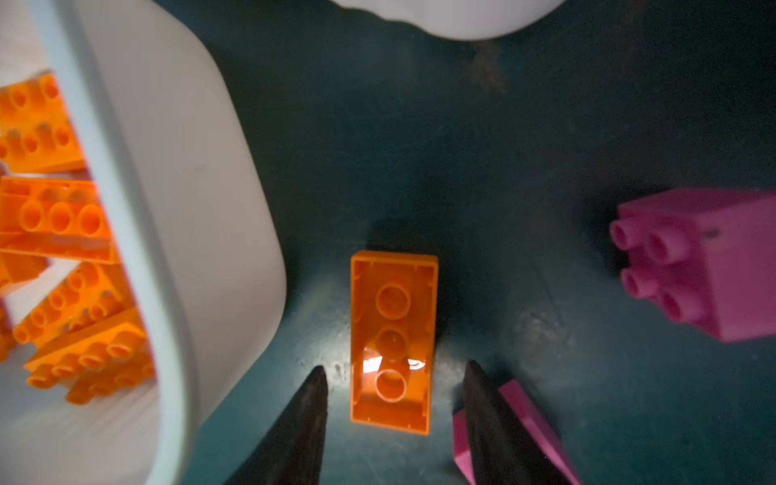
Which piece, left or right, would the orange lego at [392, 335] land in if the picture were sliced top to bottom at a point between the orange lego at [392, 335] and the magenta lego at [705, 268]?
left
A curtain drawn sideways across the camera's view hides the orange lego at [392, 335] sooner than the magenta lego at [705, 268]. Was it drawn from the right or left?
left
